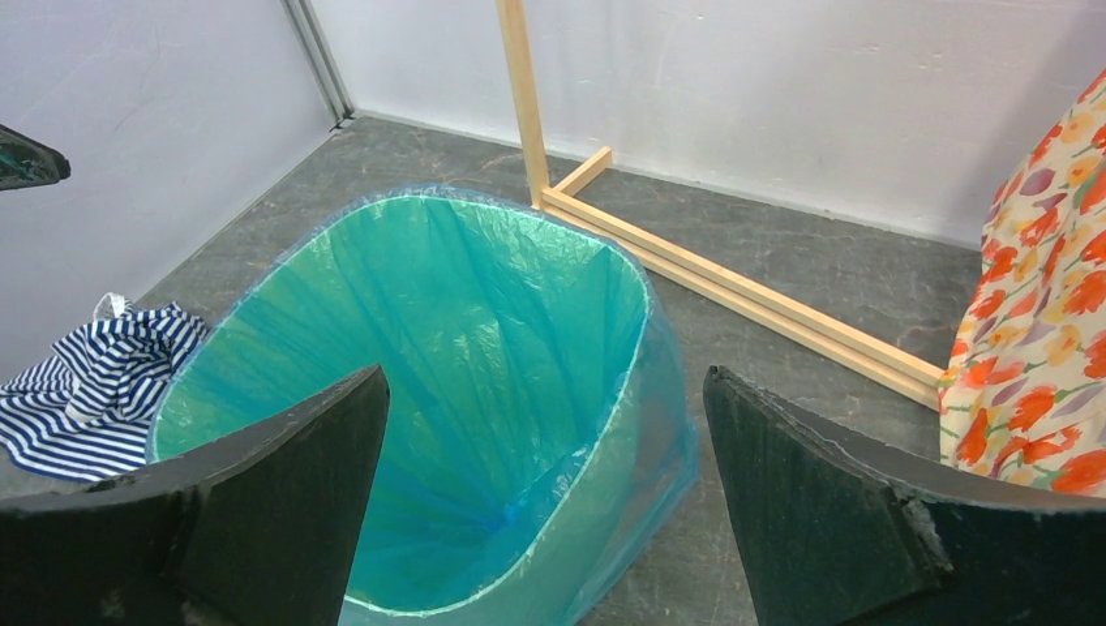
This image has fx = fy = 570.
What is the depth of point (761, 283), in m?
0.613
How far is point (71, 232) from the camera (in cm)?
68.3
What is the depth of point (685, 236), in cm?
67.1
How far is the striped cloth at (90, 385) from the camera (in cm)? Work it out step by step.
True size ~ 18.5 cm
Edges: (48, 475), (130, 303)
Apparent size = sqrt((130 - 48)**2 + (475 - 303)**2) = 191 px
Distance from the camera = focal length * true size / apparent size = 570 * 18.5 / 191 = 55.2 cm
